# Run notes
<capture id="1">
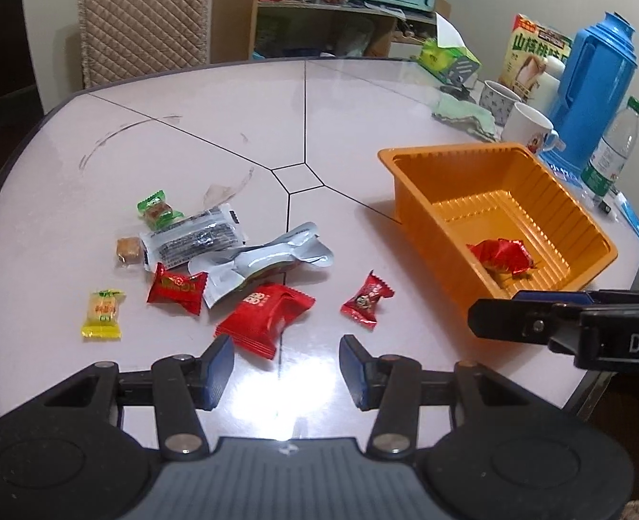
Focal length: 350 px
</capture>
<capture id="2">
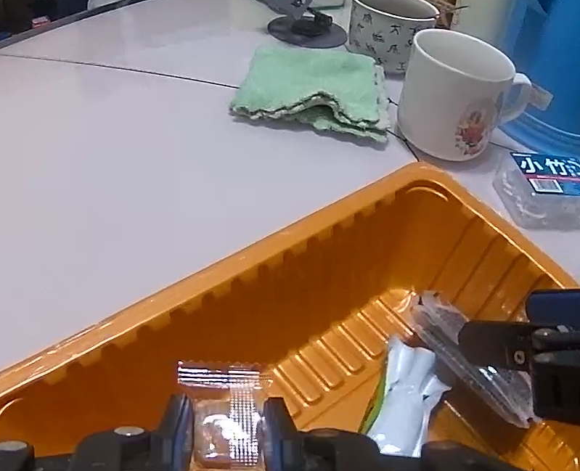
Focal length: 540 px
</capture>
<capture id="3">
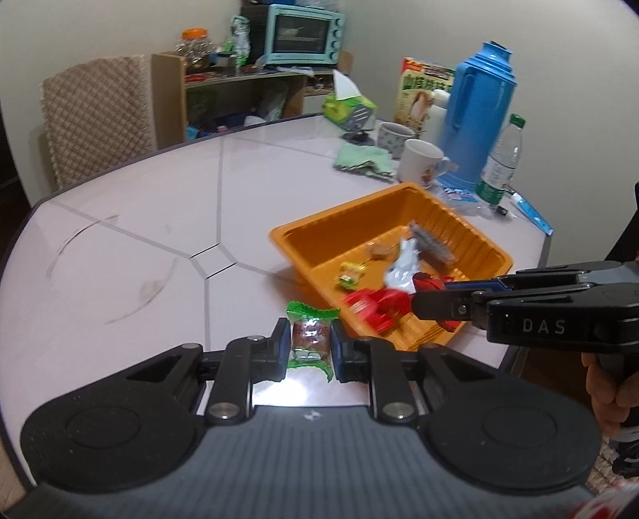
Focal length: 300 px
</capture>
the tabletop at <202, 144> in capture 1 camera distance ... 16.0 in
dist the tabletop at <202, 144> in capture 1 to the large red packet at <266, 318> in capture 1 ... 10.6 in
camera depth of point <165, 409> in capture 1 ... 2.7 in
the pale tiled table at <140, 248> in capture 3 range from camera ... 14.8 in
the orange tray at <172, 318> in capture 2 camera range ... 8.4 in
